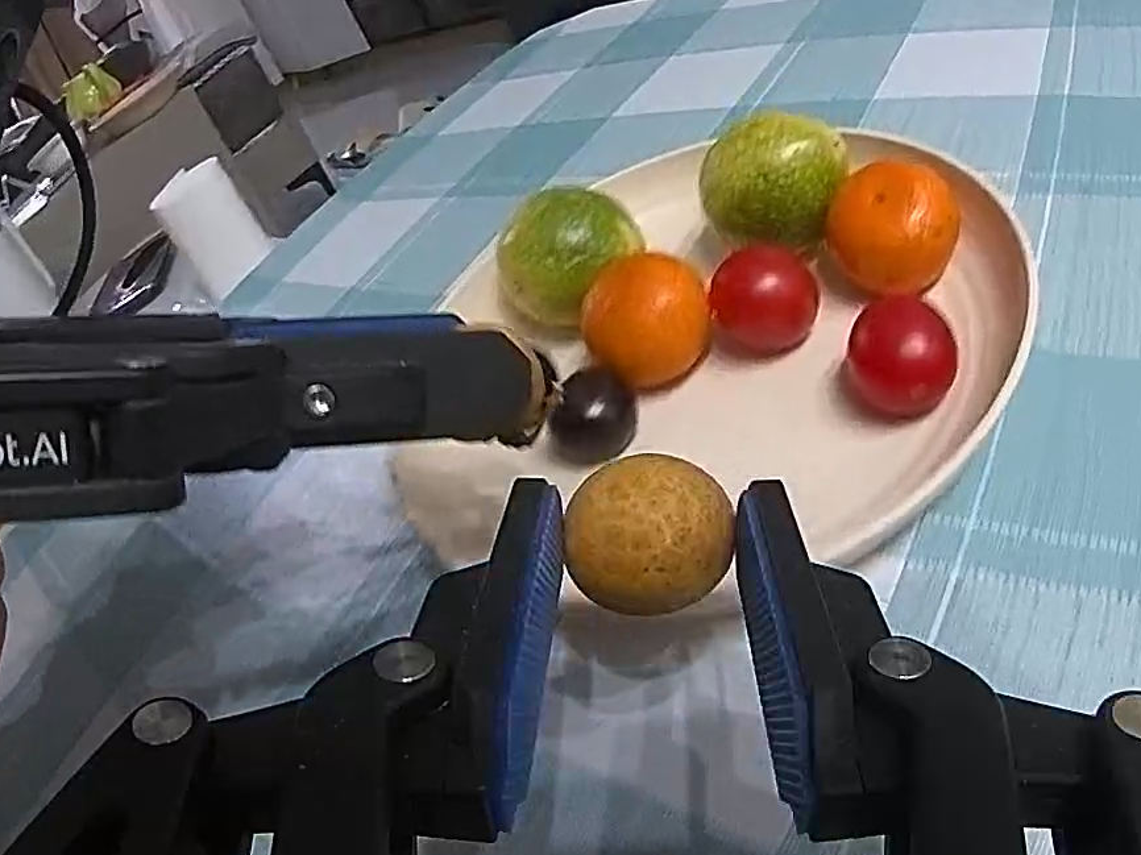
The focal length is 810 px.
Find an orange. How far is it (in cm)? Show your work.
Location: (648, 311)
Opposite edges: (645, 252), (645, 389)
Span in pixels = 389 - 252 = 137 px
Actual span ~ 4.0 cm
Distance = focal length * actual span / span in pixels = 810 * 4.0 / 137 = 23.6 cm
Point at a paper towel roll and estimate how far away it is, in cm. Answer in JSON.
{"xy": [202, 211], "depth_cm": 59.9}
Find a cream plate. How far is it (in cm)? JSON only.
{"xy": [751, 419], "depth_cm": 22.5}
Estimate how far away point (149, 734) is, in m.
0.06
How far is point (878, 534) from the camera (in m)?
0.16
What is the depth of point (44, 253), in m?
0.96
